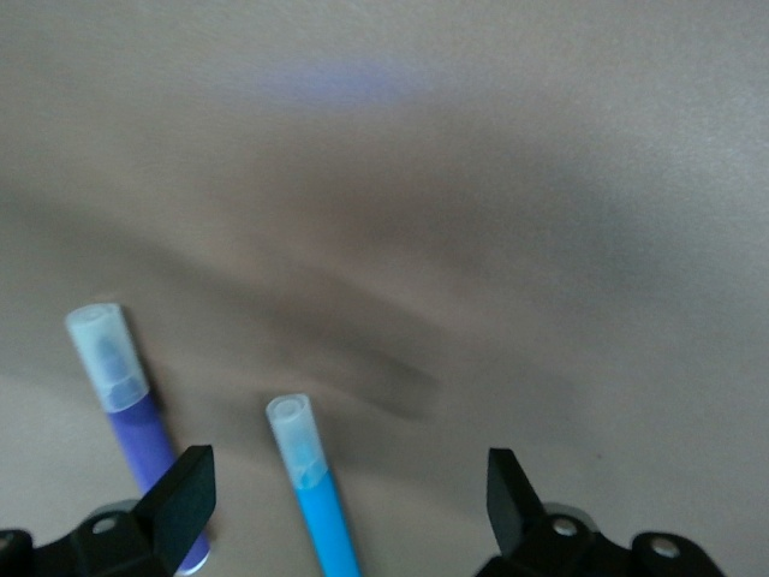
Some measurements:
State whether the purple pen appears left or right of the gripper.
left
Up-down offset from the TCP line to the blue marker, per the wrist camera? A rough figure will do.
2cm down
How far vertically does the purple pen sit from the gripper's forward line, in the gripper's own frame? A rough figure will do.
2cm up
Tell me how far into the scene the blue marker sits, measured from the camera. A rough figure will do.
roughly 19cm
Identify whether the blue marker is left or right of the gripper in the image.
left
